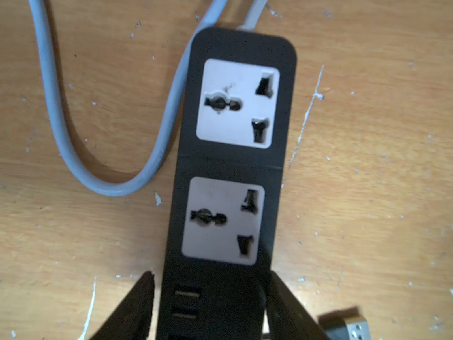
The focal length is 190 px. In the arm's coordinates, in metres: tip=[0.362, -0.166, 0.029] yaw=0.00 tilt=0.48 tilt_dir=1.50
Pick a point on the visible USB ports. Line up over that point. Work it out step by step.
Visible USB ports: at (187, 293)
Where the gripper would land: (205, 280)
Offset right in the image ≈ -0.008 m
Offset up in the image ≈ 0.002 m
Image right, in the arm's axes = (cos(yaw), sin(yaw)) = (cos(0.00), sin(0.00)) = (1.000, 0.000)
Image up, in the arm's axes = (-sin(yaw), cos(yaw)) = (0.000, 1.000)
Move = offset right × image right + offset up × image up = -0.008 × (1.000, 0.000) + 0.002 × (0.000, 1.000) = (-0.008, 0.002) m
New position = tip + move = (0.362, -0.166) + (-0.008, 0.002) = (0.354, -0.164) m
Length of the move = √((-0.008)² + 0.002²) = 0.008 m
Lined up already (within 0.02 m)? 0.008 < 0.02, so yes
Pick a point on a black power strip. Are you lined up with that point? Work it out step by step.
Black power strip: at (232, 164)
Where the gripper would land: (205, 280)
Offset right in the image ≈ 0.011 m
Offset up in the image ≈ 0.054 m
Image right, in the arm's axes = (cos(yaw), sin(yaw)) = (cos(0.00), sin(0.00)) = (1.000, 0.000)
Image up, in the arm's axes = (-sin(yaw), cos(yaw)) = (0.000, 1.000)
Move = offset right × image right + offset up × image up = 0.011 × (1.000, 0.000) + 0.054 × (0.000, 1.000) = (0.011, 0.054) m
New position = tip + move = (0.362, -0.166) + (0.011, 0.054) = (0.373, -0.112) m
Length of the move = √(0.011² + 0.054²) = 0.055 m
Lined up (within 0.02 m)? 0.055 ≥ 0.02, so no
